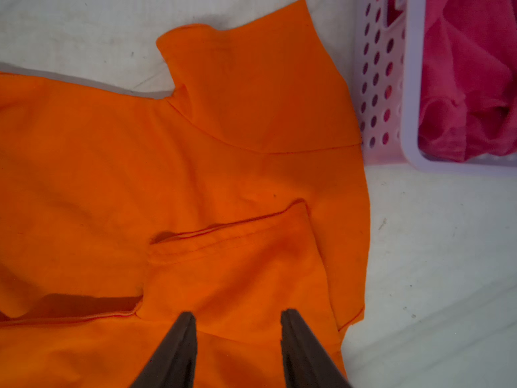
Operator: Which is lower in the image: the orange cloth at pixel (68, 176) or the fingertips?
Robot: The fingertips are lower in the image.
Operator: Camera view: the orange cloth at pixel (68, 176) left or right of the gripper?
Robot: Looks like left.
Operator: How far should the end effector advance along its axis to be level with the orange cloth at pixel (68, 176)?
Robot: 11.6 centimeters.
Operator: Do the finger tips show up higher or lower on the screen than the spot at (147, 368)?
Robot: In the picture, the finger tips appear higher than the spot at (147, 368).
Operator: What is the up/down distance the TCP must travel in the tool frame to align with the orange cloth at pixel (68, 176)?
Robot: Target offset 1.5 centimeters up.
